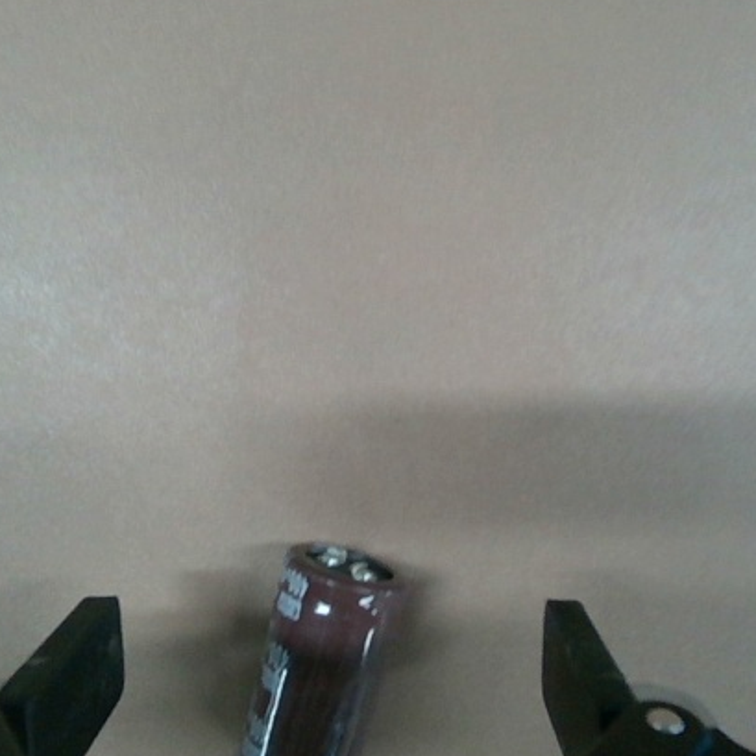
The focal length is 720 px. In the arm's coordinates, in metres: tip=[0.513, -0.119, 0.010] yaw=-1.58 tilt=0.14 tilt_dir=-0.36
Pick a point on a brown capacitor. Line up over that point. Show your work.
Brown capacitor: pixel (341, 599)
Where the gripper would land: (332, 639)
Offset right in the picture ~ 0.002 m
Offset up in the picture ~ 0.011 m
Picture right, in the arm's axes = (cos(yaw), sin(yaw)) = (cos(-1.58), sin(-1.58)) = (-0.009, -1.000)
Picture up, in the arm's axes = (-sin(yaw), cos(yaw)) = (1.000, -0.009)
Move = offset right * picture right + offset up * picture up = 0.002 * (-0.009, -1.000) + 0.011 * (1.000, -0.009) = (0.011, -0.002) m
Target = tip + move = (0.513, -0.119) + (0.011, -0.002) = (0.524, -0.121) m
Length of the move = sqrt(0.011**2 + (-0.002)**2) = 0.011 m
Lined up to begin with (within 0.02 m)? 0.011 < 0.02, so yes
